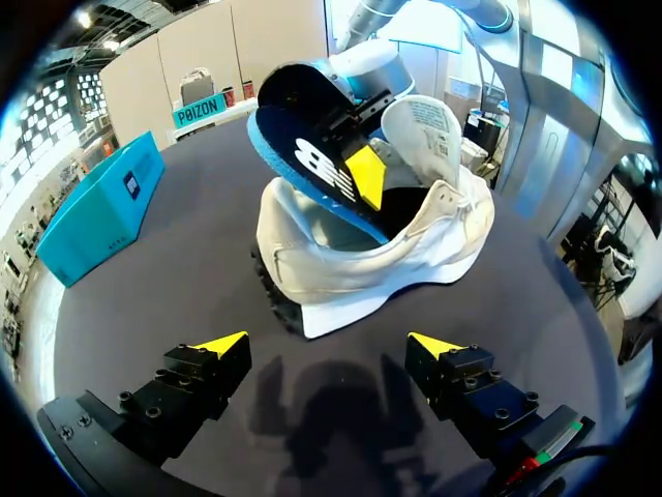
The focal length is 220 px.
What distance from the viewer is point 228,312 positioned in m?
0.20

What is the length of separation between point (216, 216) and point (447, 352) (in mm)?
330

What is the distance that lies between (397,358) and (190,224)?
33.7 centimetres

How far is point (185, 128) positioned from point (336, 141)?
1.66 m

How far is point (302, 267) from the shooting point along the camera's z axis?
132mm

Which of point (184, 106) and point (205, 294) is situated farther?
point (184, 106)

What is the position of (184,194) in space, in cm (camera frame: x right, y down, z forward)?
(-29.4, -12.1, 36.3)

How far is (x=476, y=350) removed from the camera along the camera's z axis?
0.232ft

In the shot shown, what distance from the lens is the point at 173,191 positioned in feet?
1.25

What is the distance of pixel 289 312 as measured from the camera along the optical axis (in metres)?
0.17

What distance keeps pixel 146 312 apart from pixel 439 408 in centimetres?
30.7

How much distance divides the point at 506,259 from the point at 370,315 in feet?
0.67

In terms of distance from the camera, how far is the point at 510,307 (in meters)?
0.18

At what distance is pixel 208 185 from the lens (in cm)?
36.8

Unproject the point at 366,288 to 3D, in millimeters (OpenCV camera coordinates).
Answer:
(28, 25, 158)

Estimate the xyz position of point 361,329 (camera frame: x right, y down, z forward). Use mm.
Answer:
(29, 67, 184)

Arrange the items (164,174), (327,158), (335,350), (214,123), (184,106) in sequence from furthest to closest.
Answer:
(214,123) > (184,106) > (164,174) > (335,350) > (327,158)

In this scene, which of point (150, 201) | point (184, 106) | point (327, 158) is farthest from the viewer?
point (184, 106)

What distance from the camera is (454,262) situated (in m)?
0.19

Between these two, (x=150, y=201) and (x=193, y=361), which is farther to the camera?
(x=150, y=201)

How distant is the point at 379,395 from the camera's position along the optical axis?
0.15 meters

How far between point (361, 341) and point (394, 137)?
17.2 cm
